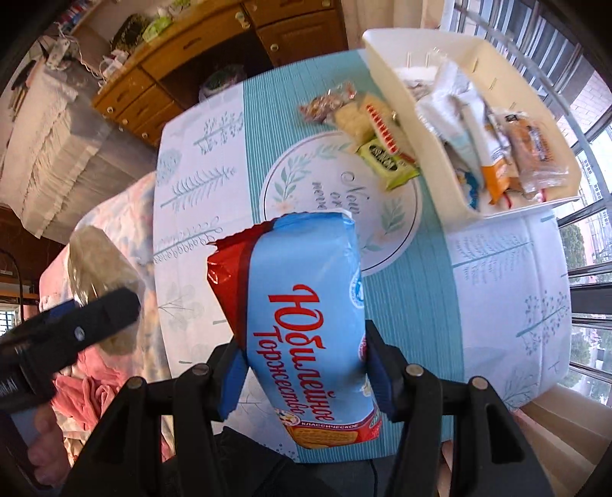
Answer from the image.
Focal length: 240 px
[request] What is the range offset of pixel 152,142 behind pixel 403,285 in cm?
[reply] 75.1
[request] Give me the range from the camera to pixel 375,262. Give it in cm.
[reply] 25.5
[request] Say the depth of pixel 236,266. Give it in cm.
[reply] 8.0
[request] Which one's nearer, pixel 152,142 or pixel 226,245?
[reply] pixel 226,245
[request] Could you tell me how far apart pixel 331,176 and pixel 236,266 really are in cm?
[reply] 23.3
[request] Tell me how far into the scene pixel 331,176 sits, measured from the camera. Give it in cm.
[reply] 27.8
[request] how far apart pixel 152,142 and pixel 152,142
Give it in cm.
[reply] 0.5
